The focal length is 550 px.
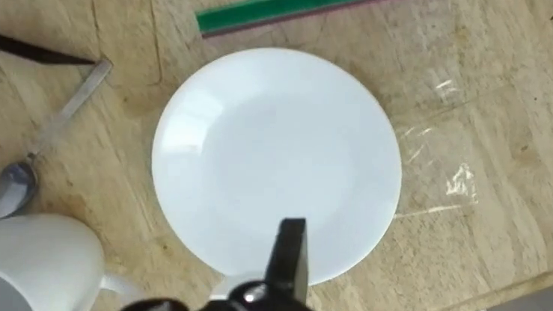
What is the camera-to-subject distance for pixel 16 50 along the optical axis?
407 mm

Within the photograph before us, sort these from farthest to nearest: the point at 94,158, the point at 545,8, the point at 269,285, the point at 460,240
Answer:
the point at 94,158, the point at 460,240, the point at 545,8, the point at 269,285

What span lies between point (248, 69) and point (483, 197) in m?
0.186

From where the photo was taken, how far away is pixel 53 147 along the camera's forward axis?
42.8 centimetres

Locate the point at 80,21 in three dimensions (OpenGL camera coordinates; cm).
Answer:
(-13.2, 9.1, -40.1)

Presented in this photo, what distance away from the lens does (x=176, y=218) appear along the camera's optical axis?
1.315 ft

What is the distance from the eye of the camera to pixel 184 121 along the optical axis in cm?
38.9

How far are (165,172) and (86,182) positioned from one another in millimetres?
72

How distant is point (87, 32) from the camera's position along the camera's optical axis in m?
0.402

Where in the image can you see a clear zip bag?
(430, 94)

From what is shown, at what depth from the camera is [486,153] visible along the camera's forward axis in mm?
366

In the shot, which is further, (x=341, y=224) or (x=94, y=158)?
(x=94, y=158)

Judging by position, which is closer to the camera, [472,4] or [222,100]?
[472,4]

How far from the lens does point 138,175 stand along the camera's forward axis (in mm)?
420

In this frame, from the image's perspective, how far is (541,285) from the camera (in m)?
0.386

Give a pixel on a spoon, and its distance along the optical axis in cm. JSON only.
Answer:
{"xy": [16, 188], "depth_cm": 42.7}

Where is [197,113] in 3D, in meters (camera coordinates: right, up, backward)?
(-0.053, 0.029, -0.387)

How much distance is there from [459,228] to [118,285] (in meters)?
0.252

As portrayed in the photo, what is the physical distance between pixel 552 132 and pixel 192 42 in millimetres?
253
